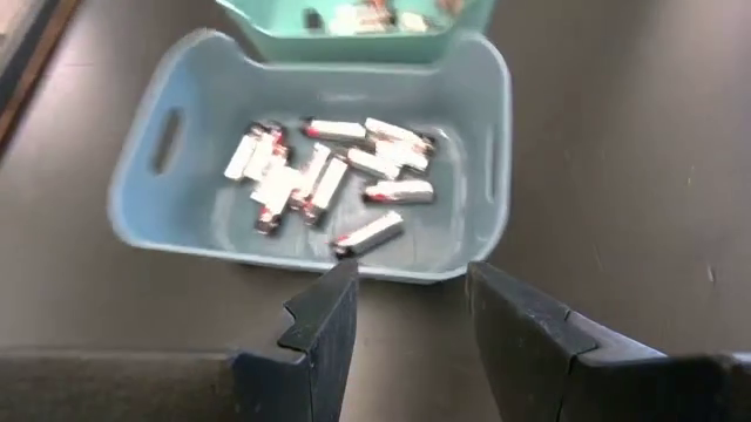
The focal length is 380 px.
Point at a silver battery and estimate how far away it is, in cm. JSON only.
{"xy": [322, 151], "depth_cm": 28.5}
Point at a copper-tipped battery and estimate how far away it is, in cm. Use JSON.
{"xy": [317, 206], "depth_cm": 26.9}
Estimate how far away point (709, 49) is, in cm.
29.9
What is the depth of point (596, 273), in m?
0.251
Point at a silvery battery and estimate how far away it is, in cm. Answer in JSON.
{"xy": [350, 245], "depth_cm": 26.5}
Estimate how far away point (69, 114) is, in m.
0.359
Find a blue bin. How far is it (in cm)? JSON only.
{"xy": [183, 211], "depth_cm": 26.1}
